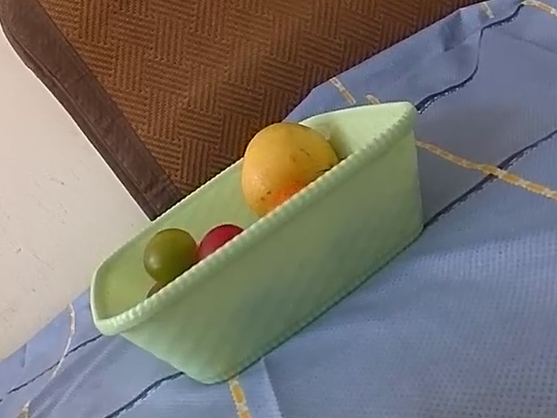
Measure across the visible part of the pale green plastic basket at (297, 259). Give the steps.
Physical size ≈ 14.5 cm
Edge pixels: (132, 342), (413, 141)
Size in the image = sqrt((413 - 132)^2 + (342 - 141)^2) = 345 px
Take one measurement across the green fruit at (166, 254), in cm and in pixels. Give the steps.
Physical size ≈ 2.8 cm
Edge pixels: (146, 270), (192, 236)
Size in the image = sqrt((192 - 146)^2 + (270 - 236)^2) = 57 px
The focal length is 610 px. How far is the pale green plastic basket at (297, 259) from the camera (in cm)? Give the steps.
Distance from the camera = focal length * physical size / size in the image = 610 * 14.5 / 345 = 25.6 cm
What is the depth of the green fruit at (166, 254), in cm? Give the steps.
Distance from the camera = focal length * physical size / size in the image = 610 * 2.8 / 57 = 30.0 cm
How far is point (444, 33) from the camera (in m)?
0.455
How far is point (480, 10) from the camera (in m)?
0.443
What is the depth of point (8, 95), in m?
0.489
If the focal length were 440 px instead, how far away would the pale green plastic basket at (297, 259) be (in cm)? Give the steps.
Distance from the camera = focal length * physical size / size in the image = 440 * 14.5 / 345 = 18.5 cm
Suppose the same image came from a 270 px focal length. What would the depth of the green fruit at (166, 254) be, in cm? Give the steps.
Distance from the camera = focal length * physical size / size in the image = 270 * 2.8 / 57 = 13.3 cm
